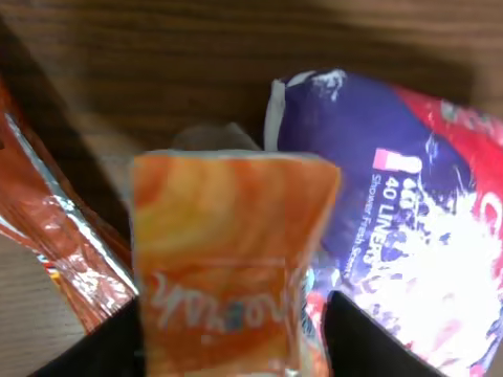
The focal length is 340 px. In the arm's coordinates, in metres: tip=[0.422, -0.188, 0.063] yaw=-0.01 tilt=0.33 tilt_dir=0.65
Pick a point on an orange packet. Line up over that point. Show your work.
Orange packet: at (230, 251)
Spot straight below the gripper: (233, 308)
Gap right in the image ≈ -0.005 m
Gap up in the image ≈ 0.025 m
Image right, in the arm's axes = (cos(yaw), sin(yaw)) = (cos(-0.01), sin(-0.01)) = (1.000, -0.010)
Image up, in the arm's axes = (-sin(yaw), cos(yaw)) = (0.010, 1.000)
Move = gap right × image right + gap up × image up = -0.005 × (1.000, -0.010) + 0.025 × (0.010, 1.000) = (-0.005, 0.025) m
New position = tip + move = (0.422, -0.188) + (-0.005, 0.025) = (0.417, -0.163) m
Length of the move = √((-0.005)² + 0.025²) = 0.025 m
Lined up before the move (within 0.02 m)? 0.025 ≥ 0.02, so no
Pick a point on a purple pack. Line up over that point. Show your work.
Purple pack: at (423, 211)
Spot straight below the gripper: (233, 308)
Gap right in the image ≈ 0.063 m
Gap up in the image ≈ 0.024 m
Image right, in the arm's axes = (cos(yaw), sin(yaw)) = (cos(-0.01), sin(-0.01)) = (1.000, -0.010)
Image up, in the arm's axes = (-sin(yaw), cos(yaw)) = (0.010, 1.000)
Move = gap right × image right + gap up × image up = 0.063 × (1.000, -0.010) + 0.024 × (0.010, 1.000) = (0.063, 0.023) m
New position = tip + move = (0.422, -0.188) + (0.063, 0.023) = (0.485, -0.165) m
Length of the move = √(0.063² + 0.023²) = 0.067 m
Lined up before the move (within 0.02 m)? 0.067 ≥ 0.02, so no
